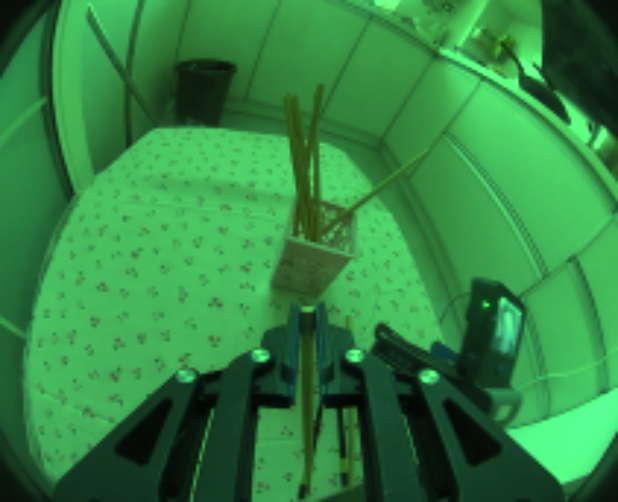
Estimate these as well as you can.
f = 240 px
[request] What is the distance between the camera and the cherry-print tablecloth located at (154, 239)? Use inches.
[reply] around 10.5 inches
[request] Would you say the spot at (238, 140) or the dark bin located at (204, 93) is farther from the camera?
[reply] the dark bin located at (204, 93)
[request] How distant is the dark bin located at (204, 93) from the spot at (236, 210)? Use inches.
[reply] around 26.9 inches
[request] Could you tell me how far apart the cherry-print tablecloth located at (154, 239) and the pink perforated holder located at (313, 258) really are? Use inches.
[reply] around 8.3 inches
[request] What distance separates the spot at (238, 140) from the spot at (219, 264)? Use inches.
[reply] around 11.5 inches
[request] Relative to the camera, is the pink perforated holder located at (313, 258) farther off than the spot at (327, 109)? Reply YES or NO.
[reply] NO
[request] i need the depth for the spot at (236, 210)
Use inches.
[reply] around 13.5 inches
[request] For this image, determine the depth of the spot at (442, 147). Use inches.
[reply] around 32.8 inches
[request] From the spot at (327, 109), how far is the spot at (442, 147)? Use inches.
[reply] around 23.9 inches
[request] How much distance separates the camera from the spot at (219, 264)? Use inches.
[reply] around 11.2 inches
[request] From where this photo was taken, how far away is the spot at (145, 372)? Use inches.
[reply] around 7.1 inches
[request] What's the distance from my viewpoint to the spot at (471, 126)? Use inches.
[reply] around 26.5 inches
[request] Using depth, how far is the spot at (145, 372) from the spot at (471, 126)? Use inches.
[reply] around 44.3 inches
